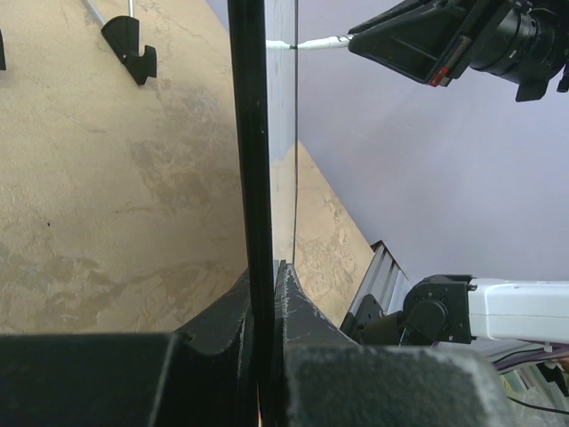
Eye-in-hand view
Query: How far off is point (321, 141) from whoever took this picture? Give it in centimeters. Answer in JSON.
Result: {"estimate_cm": 67.7}
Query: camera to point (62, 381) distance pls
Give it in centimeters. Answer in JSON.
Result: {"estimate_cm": 3.6}
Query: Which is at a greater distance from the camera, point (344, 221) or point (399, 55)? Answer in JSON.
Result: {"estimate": "point (344, 221)"}
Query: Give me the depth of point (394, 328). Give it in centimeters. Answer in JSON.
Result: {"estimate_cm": 40.5}
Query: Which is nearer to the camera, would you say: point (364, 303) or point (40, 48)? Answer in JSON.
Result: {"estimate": "point (40, 48)"}
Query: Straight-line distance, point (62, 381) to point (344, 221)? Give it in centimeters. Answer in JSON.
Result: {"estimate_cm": 59.9}
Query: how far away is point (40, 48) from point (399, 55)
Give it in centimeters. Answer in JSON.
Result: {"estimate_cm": 31.7}
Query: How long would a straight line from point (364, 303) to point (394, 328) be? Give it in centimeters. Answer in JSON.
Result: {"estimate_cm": 9.3}
